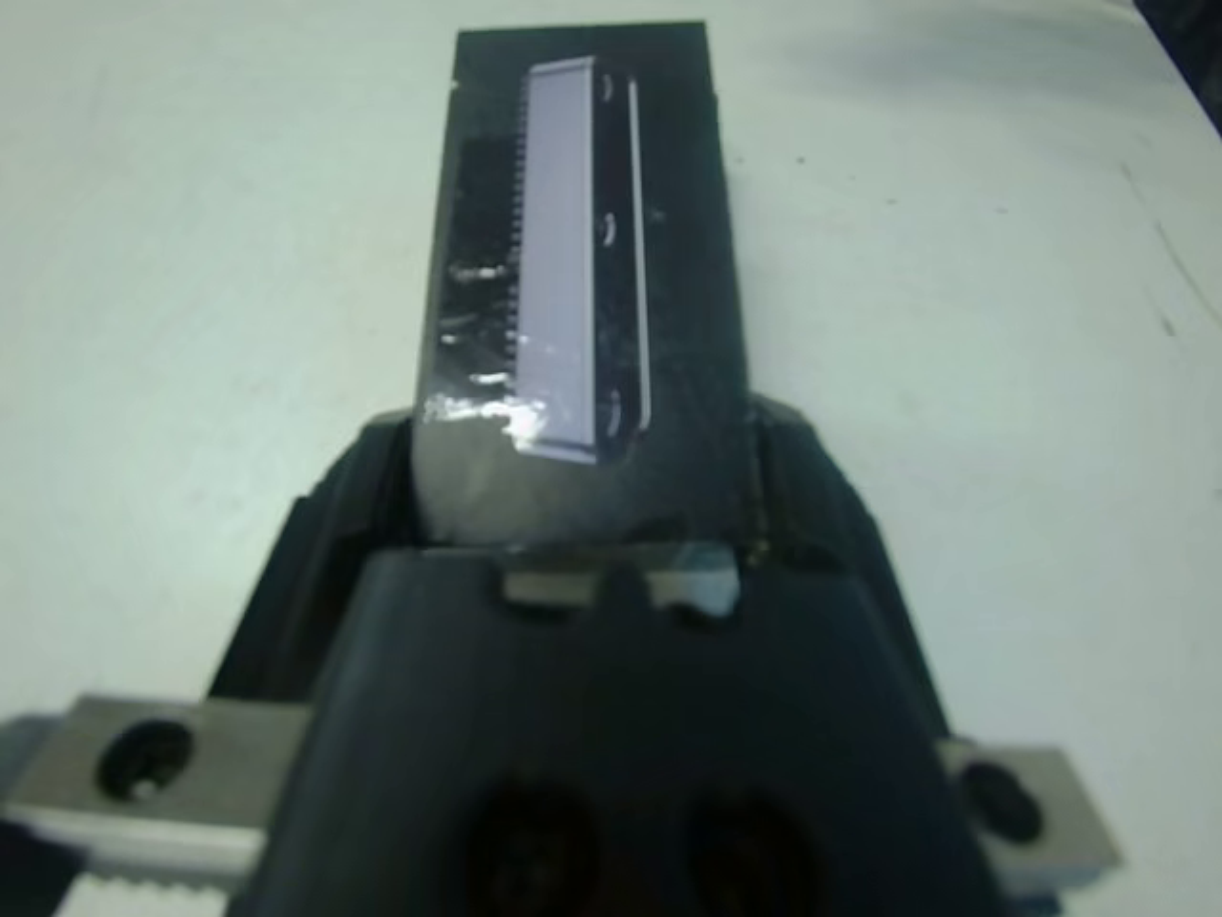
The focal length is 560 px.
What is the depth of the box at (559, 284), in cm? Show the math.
Actual span ~ 5.4 cm
Endpoints: (430, 285), (736, 283)
Span in pixels = sqrt((736 - 430)**2 + (285 - 283)**2) = 306 px
Distance = focal length * actual span / span in pixels = 560 * 5.4 / 306 = 9.9 cm
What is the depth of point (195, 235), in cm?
15.7
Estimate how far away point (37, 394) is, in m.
0.132
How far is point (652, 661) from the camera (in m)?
0.049
